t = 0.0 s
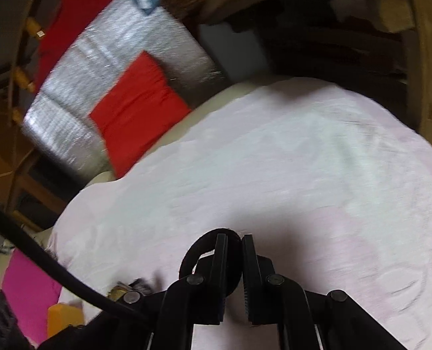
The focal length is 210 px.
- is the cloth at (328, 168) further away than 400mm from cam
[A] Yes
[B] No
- B
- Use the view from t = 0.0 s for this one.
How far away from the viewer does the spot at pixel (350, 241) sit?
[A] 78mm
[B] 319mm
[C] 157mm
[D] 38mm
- C
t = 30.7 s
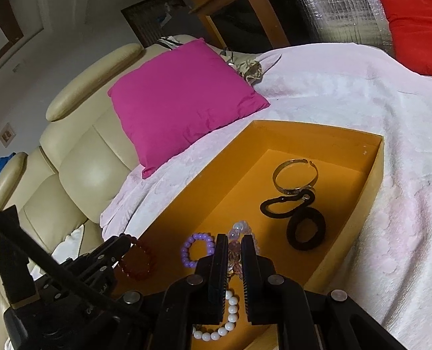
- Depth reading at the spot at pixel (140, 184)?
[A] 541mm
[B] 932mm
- A
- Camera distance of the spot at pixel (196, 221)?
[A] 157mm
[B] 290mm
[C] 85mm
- B
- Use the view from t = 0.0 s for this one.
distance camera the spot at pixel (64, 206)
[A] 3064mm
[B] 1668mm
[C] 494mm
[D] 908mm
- D
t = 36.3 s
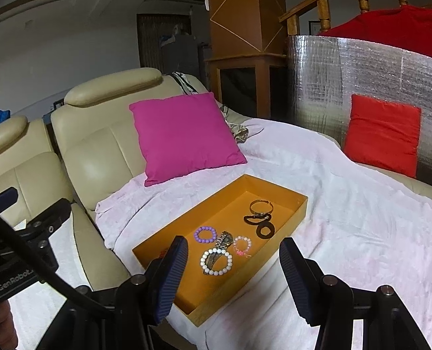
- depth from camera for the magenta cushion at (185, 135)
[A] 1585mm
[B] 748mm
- B
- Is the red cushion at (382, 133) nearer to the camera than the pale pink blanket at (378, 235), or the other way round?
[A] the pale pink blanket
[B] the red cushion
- A
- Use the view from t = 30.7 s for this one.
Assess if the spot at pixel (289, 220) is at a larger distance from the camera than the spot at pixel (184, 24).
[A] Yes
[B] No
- B
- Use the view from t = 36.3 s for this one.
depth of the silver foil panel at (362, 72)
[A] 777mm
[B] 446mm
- A
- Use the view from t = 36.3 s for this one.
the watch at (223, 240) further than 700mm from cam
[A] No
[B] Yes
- A
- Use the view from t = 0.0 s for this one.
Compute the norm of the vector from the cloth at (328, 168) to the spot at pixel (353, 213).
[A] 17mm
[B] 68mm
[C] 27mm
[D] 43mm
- B
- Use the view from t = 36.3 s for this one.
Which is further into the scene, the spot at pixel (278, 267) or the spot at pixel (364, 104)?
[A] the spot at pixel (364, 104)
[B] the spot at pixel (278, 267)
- A
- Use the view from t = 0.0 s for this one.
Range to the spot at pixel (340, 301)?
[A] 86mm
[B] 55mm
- B
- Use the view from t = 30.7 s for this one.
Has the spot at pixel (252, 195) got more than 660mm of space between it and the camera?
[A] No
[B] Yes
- A
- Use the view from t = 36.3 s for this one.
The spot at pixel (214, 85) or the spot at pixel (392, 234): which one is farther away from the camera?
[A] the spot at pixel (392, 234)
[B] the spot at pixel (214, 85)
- B
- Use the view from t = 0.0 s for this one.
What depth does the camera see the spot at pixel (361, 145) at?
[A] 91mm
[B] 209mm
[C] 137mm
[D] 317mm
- B
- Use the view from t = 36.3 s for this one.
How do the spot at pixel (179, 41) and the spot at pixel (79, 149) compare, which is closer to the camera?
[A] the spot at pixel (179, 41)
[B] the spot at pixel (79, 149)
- B
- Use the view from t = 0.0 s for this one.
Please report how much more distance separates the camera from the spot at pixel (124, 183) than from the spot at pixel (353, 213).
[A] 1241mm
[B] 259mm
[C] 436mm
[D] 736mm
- C
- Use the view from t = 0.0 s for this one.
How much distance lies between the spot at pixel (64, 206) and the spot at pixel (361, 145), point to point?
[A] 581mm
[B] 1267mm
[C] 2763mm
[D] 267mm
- B
